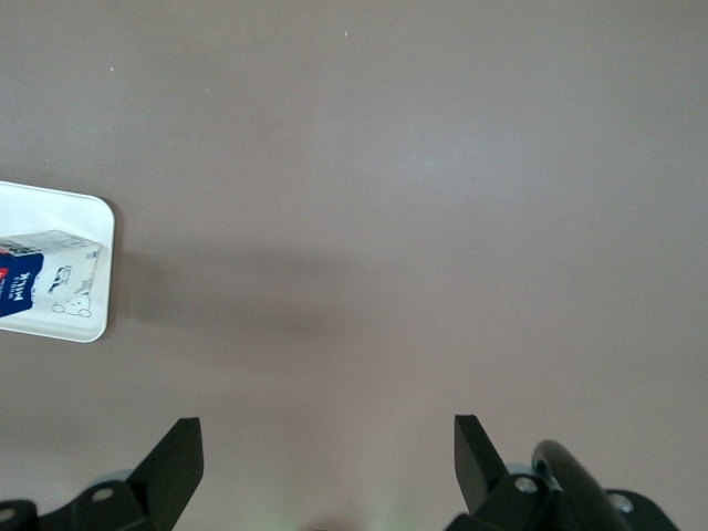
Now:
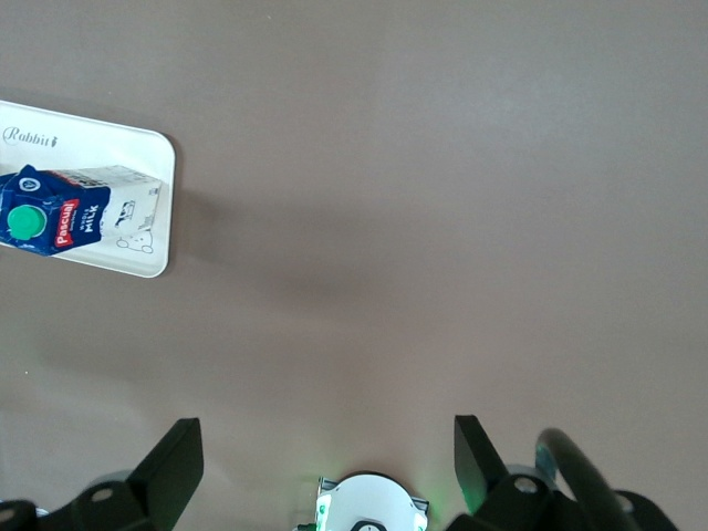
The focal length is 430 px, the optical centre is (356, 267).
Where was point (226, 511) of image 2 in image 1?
out of view
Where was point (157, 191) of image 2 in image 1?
[96, 255]
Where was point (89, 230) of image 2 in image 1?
[19, 298]
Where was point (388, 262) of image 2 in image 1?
[330, 315]
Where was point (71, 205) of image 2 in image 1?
[1, 274]
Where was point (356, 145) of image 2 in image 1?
[294, 205]
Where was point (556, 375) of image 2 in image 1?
[498, 416]
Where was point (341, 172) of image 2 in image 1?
[280, 230]
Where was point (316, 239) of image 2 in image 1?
[259, 296]
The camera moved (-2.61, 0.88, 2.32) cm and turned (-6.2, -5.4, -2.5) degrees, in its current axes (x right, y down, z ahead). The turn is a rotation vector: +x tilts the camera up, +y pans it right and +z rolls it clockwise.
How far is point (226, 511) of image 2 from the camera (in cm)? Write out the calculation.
In image 1: out of view, so can't triangulate
Estimated depth ≈ 78.0 cm
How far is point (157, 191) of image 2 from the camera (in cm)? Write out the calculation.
In image 1: (96, 255)
Lens distortion: small
With the camera's turn undone = (96, 255) rotated by (6.2, 5.4, 2.5) degrees = (148, 200)
Shift in x = 148 - 157 = -9 px, too small to triangulate
Estimated depth ≈ 62.9 cm
